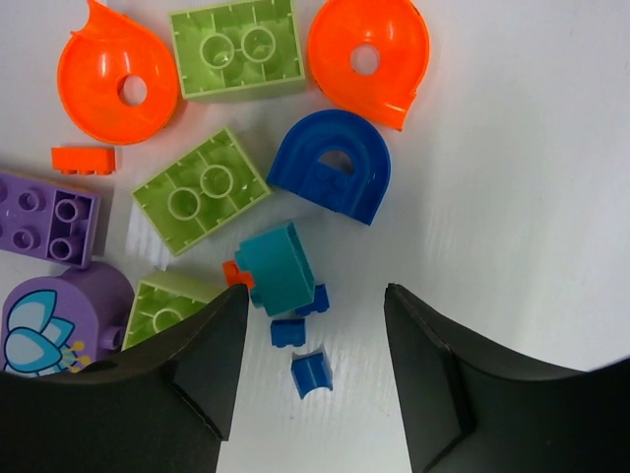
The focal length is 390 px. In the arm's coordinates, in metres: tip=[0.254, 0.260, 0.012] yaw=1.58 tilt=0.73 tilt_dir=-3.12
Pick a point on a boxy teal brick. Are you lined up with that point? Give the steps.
Boxy teal brick: at (276, 268)
Going straight down, the gripper lands at: (314, 296)
Error right in the picture ≈ -0.015 m
Error up in the picture ≈ 0.011 m
Picture right, in the arm's axes = (cos(yaw), sin(yaw)) = (cos(1.58), sin(1.58)) = (-0.009, 1.000)
Picture up, in the arm's axes = (-sin(yaw), cos(yaw)) = (-1.000, -0.009)
Move = error right × picture right + error up × picture up = -0.015 × (-0.009, 1.000) + 0.011 × (-1.000, -0.009) = (-0.011, -0.015) m
Goal = tip + move = (0.254, 0.260) + (-0.011, -0.015) = (0.243, 0.245) m
Length of the move = √((-0.011)² + (-0.015)²) = 0.019 m
Lined up (within 0.02 m)? 0.019 < 0.02, so yes
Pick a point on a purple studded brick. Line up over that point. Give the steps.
Purple studded brick: at (49, 222)
Going straight down, the gripper lands at: (314, 296)
Error right in the picture ≈ -0.108 m
Error up in the picture ≈ 0.028 m
Picture right, in the arm's axes = (cos(yaw), sin(yaw)) = (cos(1.58), sin(1.58)) = (-0.009, 1.000)
Picture up, in the arm's axes = (-sin(yaw), cos(yaw)) = (-1.000, -0.009)
Move = error right × picture right + error up × picture up = -0.108 × (-0.009, 1.000) + 0.028 × (-1.000, -0.009) = (-0.027, -0.108) m
Goal = tip + move = (0.254, 0.260) + (-0.027, -0.108) = (0.227, 0.152) m
Length of the move = √((-0.027)² + (-0.108)²) = 0.111 m
Lined up before the move (within 0.02 m)? 0.111 ≥ 0.02, so no
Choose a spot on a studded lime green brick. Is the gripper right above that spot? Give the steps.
Studded lime green brick: at (236, 44)
Going straight down, the gripper lands at: (314, 296)
Error right in the picture ≈ -0.029 m
Error up in the picture ≈ 0.096 m
Picture right, in the arm's axes = (cos(yaw), sin(yaw)) = (cos(1.58), sin(1.58)) = (-0.009, 1.000)
Picture up, in the arm's axes = (-sin(yaw), cos(yaw)) = (-1.000, -0.009)
Move = error right × picture right + error up × picture up = -0.029 × (-0.009, 1.000) + 0.096 × (-1.000, -0.009) = (-0.096, -0.030) m
Goal = tip + move = (0.254, 0.260) + (-0.096, -0.030) = (0.158, 0.230) m
Length of the move = √((-0.096)² + (-0.030)²) = 0.101 m
Lined up (within 0.02 m)? 0.101 ≥ 0.02, so no
